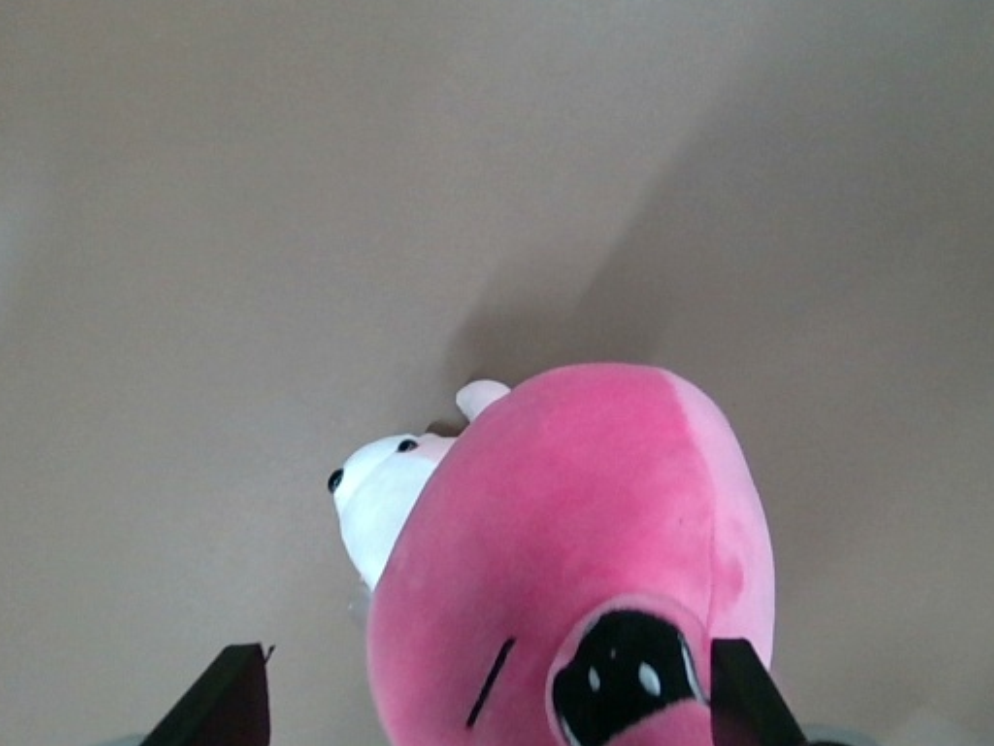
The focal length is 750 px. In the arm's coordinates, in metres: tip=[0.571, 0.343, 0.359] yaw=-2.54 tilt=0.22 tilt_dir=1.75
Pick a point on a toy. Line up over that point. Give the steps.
Toy: pixel (579, 544)
Where the gripper would land: (520, 504)
Error right in the picture: about 0.018 m
Error up in the picture: about -0.006 m
Picture right, in the arm's axes = (cos(yaw), sin(yaw)) = (cos(-2.54), sin(-2.54)) = (-0.824, -0.566)
Picture up, in the arm's axes = (-sin(yaw), cos(yaw)) = (0.566, -0.824)
Move = error right * picture right + error up * picture up = 0.018 * (-0.824, -0.566) + (-0.006) * (0.566, -0.824) = (-0.018, -0.005) m
Goal = tip + move = (0.571, 0.343) + (-0.018, -0.005) = (0.553, 0.338) m
Distance to move = sqrt((-0.018)^2 + (-0.005)^2) = 0.019 m
Lined up before moving (within 0.02 m)? 0.019 < 0.02, so yes
